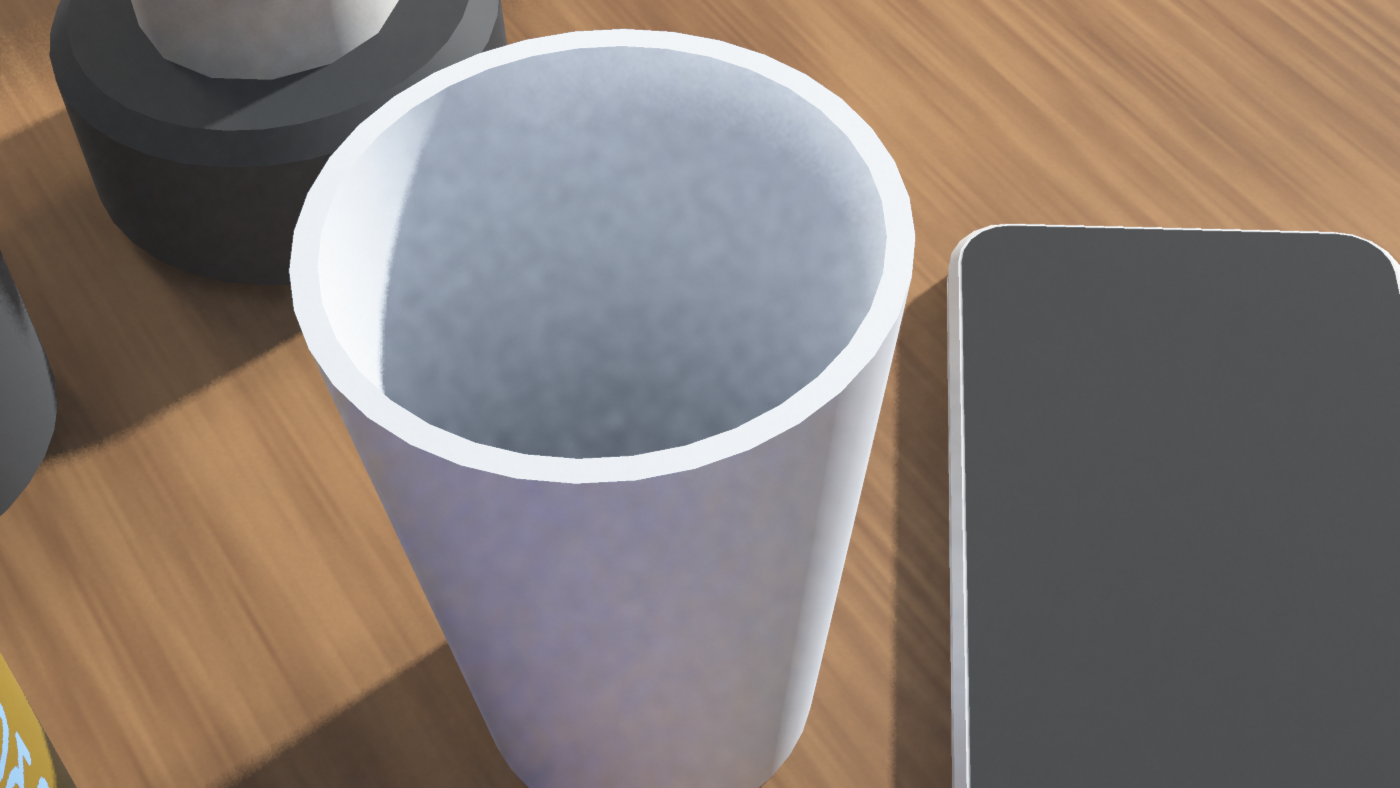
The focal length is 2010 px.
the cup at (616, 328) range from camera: 27cm
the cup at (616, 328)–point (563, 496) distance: 7cm
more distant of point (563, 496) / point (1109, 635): point (1109, 635)
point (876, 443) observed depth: 31cm
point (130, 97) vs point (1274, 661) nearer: point (1274, 661)
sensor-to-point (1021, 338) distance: 31cm
